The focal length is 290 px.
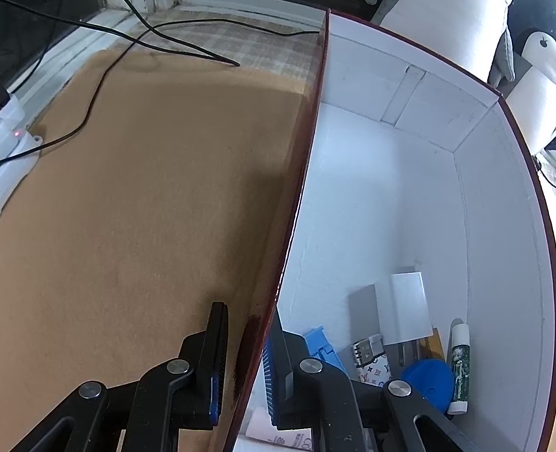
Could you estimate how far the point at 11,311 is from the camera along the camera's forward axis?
0.14 metres

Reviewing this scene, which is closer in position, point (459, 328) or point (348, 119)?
point (459, 328)

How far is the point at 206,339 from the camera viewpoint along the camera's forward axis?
0.09 metres

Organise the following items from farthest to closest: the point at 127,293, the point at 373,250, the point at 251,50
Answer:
1. the point at 251,50
2. the point at 373,250
3. the point at 127,293

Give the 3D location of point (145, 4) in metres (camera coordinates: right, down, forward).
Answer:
(-0.195, -0.357, 0.323)

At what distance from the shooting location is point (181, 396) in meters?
0.07

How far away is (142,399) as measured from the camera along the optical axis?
0.196 feet

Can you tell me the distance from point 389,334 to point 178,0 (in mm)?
531

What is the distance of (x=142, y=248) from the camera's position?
7.24 inches

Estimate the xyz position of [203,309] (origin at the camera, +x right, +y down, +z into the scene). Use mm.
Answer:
(-47, 53, 174)

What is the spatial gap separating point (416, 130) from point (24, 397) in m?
0.43

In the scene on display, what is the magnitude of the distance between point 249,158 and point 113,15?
0.36 metres

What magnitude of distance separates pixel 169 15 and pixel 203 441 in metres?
0.52

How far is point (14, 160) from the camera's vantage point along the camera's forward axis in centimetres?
17.0

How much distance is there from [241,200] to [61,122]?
211mm

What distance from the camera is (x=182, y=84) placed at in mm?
262

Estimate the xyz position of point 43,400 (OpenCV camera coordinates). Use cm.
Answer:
(-15.7, 12.0, 12.1)

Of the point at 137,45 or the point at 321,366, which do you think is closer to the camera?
the point at 321,366

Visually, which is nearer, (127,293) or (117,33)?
(127,293)

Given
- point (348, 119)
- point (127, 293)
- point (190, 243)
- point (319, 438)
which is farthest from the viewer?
point (348, 119)

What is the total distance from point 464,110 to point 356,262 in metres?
0.20

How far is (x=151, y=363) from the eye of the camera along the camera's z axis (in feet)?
0.50

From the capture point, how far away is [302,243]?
205mm
